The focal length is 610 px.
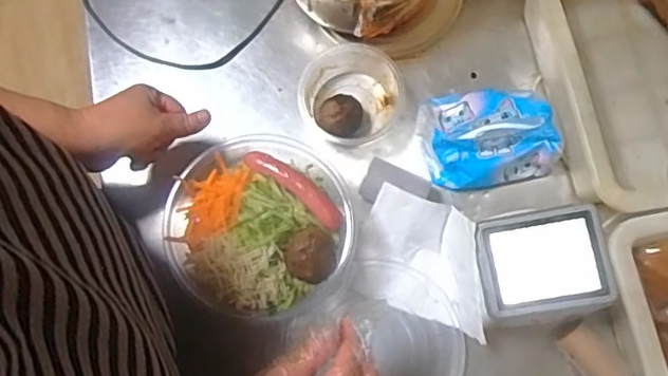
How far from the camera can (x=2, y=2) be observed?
1.651 metres

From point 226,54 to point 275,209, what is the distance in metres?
0.216

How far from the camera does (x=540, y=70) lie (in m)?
0.646

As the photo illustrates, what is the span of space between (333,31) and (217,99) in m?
0.144

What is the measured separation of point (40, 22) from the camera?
1627 millimetres

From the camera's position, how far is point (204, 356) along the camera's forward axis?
27.24 inches

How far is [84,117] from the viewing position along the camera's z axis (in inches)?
19.73

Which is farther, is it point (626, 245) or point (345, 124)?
point (345, 124)

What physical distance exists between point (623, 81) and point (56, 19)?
58.16 inches

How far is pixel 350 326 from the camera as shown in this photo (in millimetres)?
448

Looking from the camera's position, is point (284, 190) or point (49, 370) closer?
point (49, 370)

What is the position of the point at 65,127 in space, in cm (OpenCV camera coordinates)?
(-21.5, -4.9, 49.2)

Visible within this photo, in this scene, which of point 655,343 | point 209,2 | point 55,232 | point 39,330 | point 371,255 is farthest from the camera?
point 209,2

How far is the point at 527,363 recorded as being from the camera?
589 mm

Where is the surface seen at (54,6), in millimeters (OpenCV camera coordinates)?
(-750, -486, 1649)

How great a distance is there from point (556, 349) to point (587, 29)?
336mm

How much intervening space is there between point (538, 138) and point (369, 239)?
0.187 m

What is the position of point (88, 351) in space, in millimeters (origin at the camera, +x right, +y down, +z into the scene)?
(-125, 83, 313)

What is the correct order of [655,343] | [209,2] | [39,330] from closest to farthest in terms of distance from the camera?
1. [39,330]
2. [655,343]
3. [209,2]

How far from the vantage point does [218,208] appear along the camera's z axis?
1.817 feet

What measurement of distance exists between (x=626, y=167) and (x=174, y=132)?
1.458 feet

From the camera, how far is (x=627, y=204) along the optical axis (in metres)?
0.496
